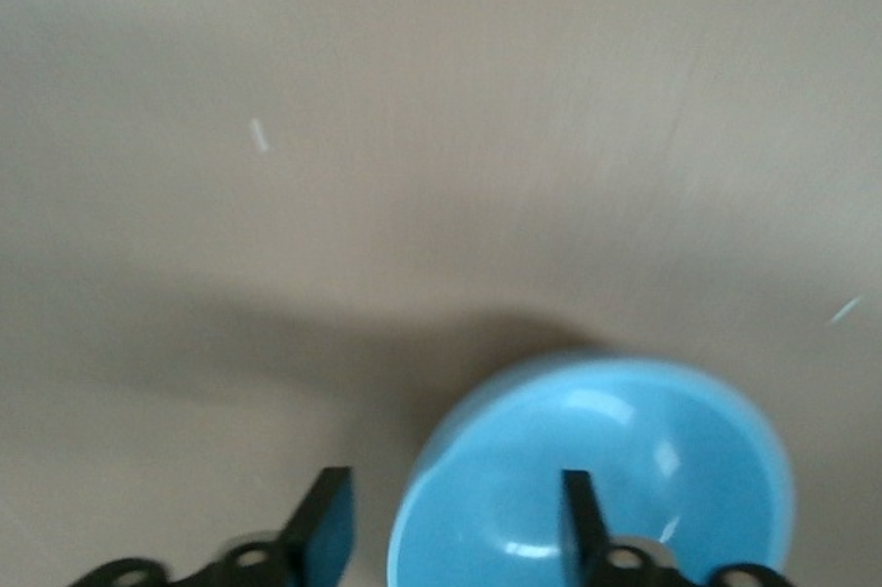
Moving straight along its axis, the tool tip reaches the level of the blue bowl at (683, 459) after 0.06 metres.
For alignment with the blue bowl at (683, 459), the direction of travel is right.
